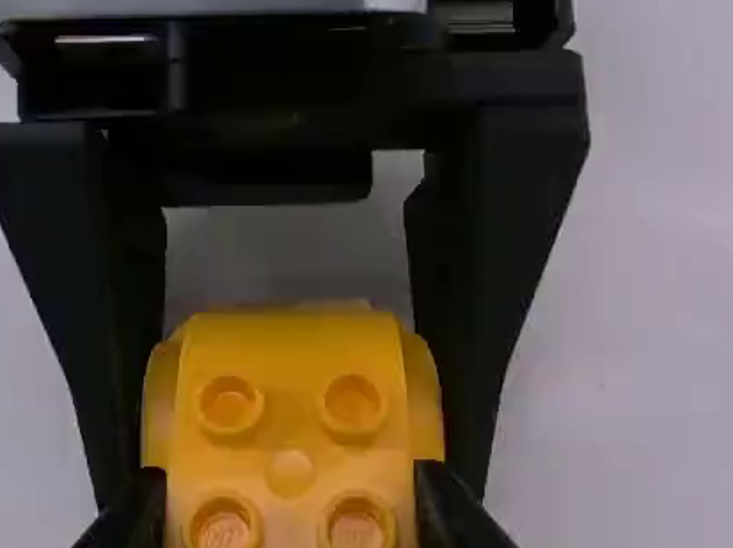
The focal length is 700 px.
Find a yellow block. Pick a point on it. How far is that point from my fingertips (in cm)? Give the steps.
Where the fingertips would meet: at (300, 504), depth ≈ 9.5 cm
Yellow block: at (290, 419), depth ≈ 9.1 cm
Forward = object depth - fingertip depth = 9.1 - 9.5 = -0.4 cm
Right of the fingertips ≈ -0.1 cm
Down from the fingertips ≈ -1.3 cm
Straight-line distance = √(forward² + right² + down²) = √((-0.4)² + (-0.1)² + (-1.3)²) = 1.4 cm
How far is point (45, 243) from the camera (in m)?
0.11
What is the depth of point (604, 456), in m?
0.15
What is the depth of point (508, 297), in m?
0.12
